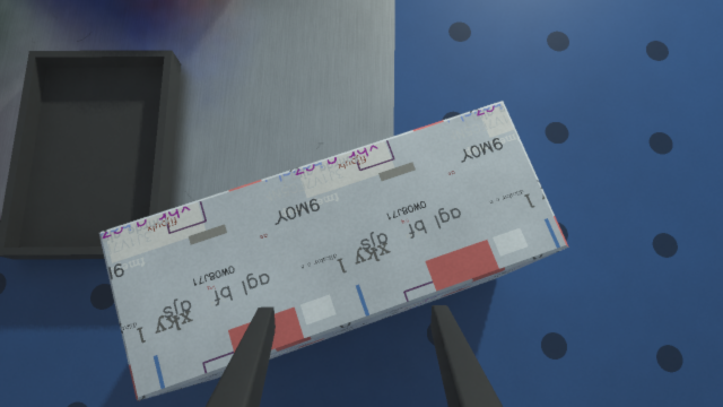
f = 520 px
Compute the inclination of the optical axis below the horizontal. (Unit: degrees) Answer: 76
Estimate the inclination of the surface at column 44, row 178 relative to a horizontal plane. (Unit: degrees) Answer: 0
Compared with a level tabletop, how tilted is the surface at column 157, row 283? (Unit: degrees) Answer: 0
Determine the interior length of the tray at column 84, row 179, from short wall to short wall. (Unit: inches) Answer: 3
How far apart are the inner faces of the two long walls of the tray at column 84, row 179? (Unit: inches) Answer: 2
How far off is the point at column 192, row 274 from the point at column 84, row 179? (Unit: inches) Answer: 5
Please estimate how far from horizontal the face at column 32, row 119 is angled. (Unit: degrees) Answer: 89
